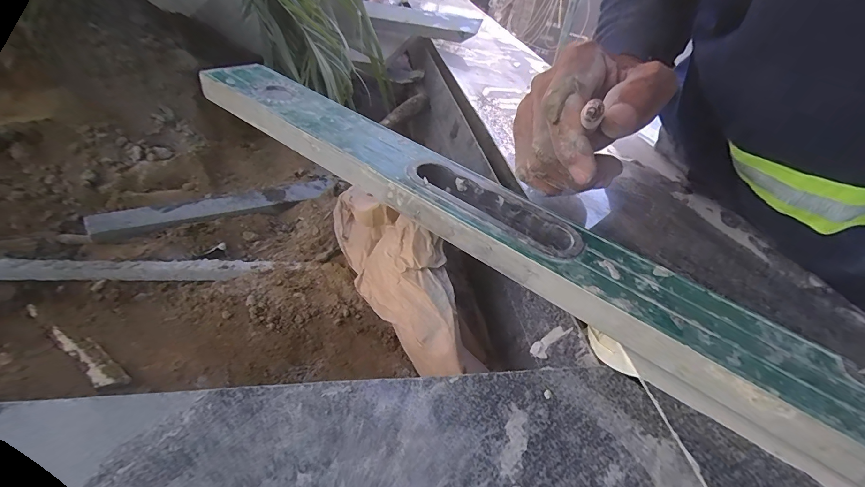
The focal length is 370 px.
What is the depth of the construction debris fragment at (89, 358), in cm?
29.7
